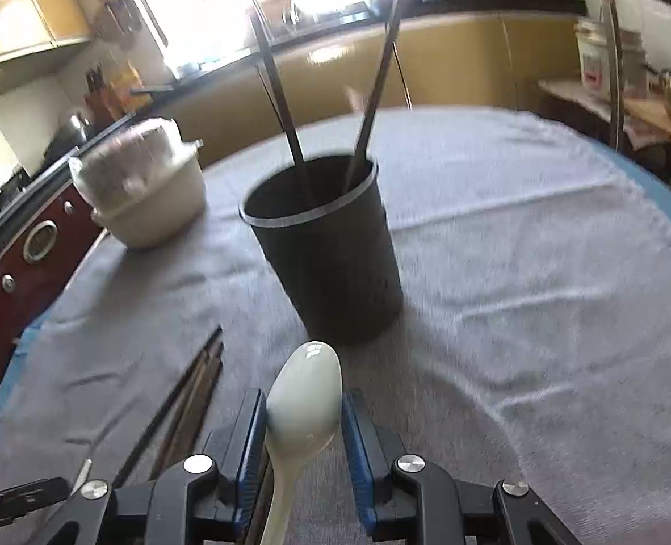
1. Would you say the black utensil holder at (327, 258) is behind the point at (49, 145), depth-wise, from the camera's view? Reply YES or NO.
NO
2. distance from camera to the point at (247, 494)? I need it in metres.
Looks like 0.068 m.
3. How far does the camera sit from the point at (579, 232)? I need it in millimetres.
Close to 237 mm.
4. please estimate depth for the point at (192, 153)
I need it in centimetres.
I'd say 42.3 cm.
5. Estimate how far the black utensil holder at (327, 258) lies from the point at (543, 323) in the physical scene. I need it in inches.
It's about 5.6 in.
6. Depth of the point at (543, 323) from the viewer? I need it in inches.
About 7.6 in.
